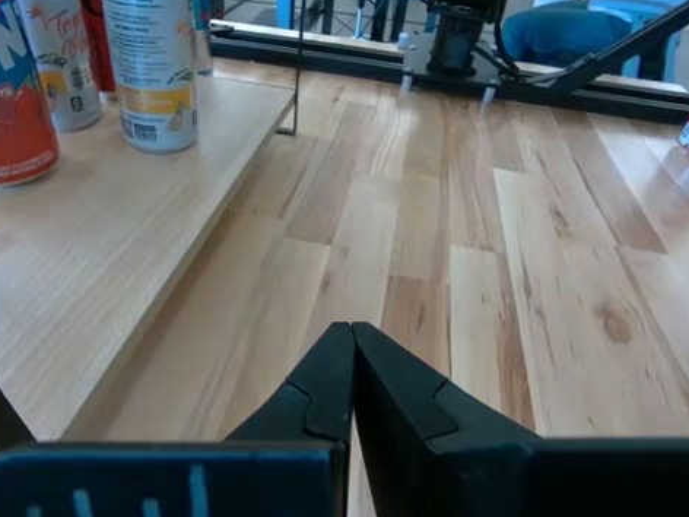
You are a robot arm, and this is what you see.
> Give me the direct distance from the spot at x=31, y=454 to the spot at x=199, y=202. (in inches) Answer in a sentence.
The distance separating the spot at x=31, y=454 and the spot at x=199, y=202 is roughly 11.0 inches.
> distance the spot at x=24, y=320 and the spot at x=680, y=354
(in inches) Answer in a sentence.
The segment joining the spot at x=24, y=320 and the spot at x=680, y=354 has a length of 14.8 inches.
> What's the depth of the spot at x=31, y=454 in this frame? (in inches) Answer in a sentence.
The image puts the spot at x=31, y=454 at a depth of 1.3 inches.
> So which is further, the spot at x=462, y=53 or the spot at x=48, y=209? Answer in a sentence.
Comparing the spot at x=462, y=53 with the spot at x=48, y=209, the object at greater depth is the spot at x=462, y=53.
